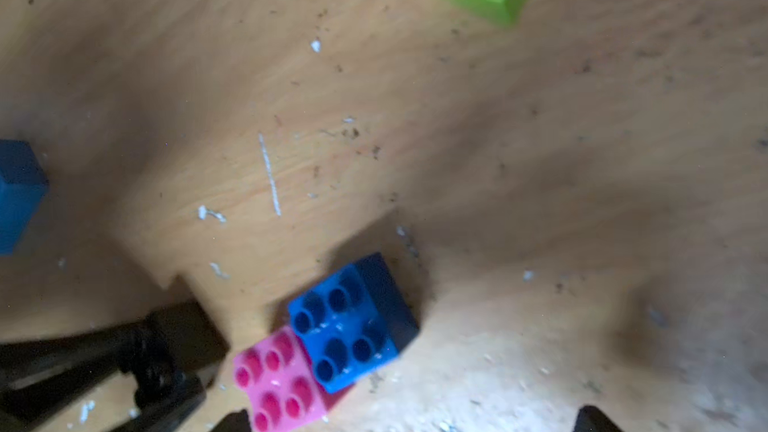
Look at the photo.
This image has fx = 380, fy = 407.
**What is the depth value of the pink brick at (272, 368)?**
138 mm.

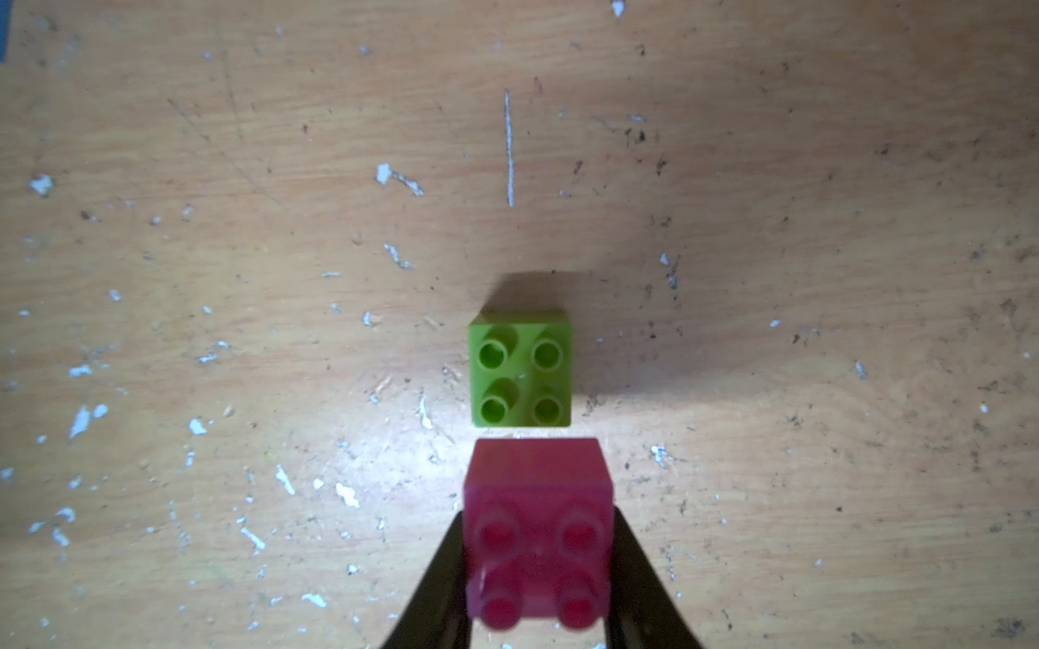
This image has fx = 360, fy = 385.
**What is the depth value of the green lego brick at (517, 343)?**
107 mm.

